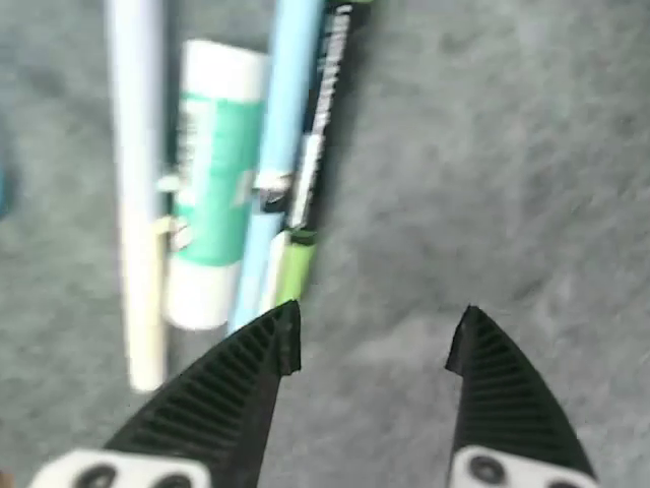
Is it the pens @ (290, 113) or the surface at (428, 470) that's farther from the camera?
A) the surface at (428, 470)
B) the pens @ (290, 113)

A

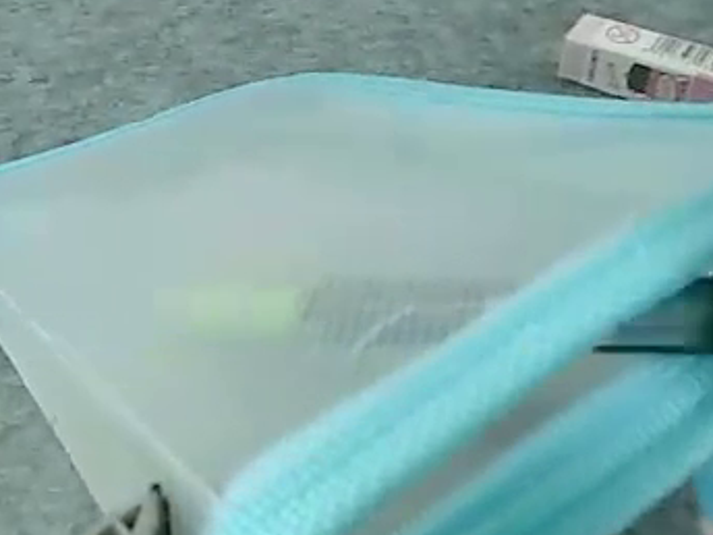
Is it the surface at (566, 297) or the surface at (185, 11) that's farther from the camera?
A) the surface at (566, 297)
B) the surface at (185, 11)

B

